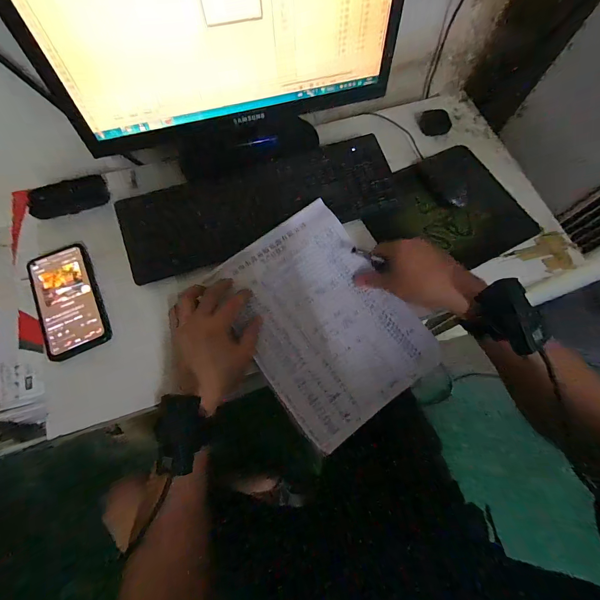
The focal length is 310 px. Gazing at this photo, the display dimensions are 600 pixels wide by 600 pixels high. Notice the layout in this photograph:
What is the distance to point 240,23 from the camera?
0.36 m

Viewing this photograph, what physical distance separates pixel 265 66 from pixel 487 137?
41.5cm

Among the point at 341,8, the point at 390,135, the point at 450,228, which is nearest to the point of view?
the point at 341,8

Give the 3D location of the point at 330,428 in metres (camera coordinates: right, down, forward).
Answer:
(0.039, 0.164, 0.392)

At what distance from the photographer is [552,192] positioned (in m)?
0.58

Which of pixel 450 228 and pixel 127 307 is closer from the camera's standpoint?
pixel 127 307

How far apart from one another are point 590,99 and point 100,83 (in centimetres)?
70.3

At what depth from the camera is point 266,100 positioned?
43.7cm

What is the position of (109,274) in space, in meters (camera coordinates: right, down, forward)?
(-0.278, -0.037, 0.449)

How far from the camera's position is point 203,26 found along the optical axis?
35.1 cm

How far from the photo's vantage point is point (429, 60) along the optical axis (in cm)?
61.5

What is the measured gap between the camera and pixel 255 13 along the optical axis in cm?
35.6

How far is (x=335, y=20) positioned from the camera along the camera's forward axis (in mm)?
388

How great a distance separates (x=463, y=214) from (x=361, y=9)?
1.021ft

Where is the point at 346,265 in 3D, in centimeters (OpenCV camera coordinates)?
(6.8, -5.0, 45.2)

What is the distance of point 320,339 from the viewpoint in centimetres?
42.5

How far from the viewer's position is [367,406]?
0.41 m

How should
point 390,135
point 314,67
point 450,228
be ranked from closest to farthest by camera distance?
1. point 314,67
2. point 450,228
3. point 390,135

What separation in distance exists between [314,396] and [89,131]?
45.0cm

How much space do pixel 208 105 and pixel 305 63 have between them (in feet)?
0.47

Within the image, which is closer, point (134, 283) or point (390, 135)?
point (134, 283)

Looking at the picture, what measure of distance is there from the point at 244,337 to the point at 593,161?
629mm
